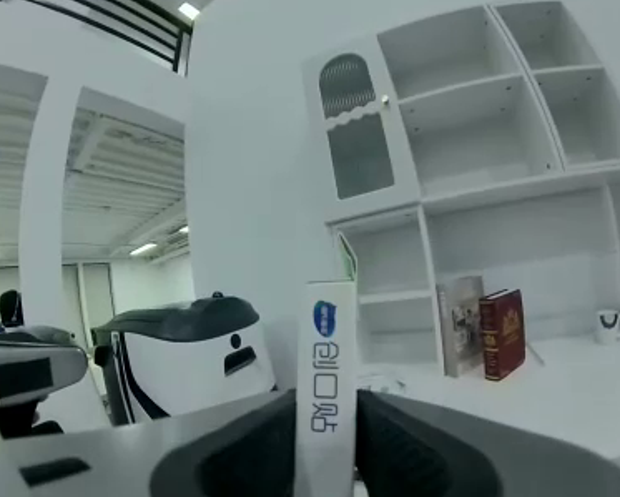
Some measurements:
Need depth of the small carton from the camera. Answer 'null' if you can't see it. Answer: About 8.8 centimetres.
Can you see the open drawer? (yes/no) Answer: No.
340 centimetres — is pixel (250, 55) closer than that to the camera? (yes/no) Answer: Yes.
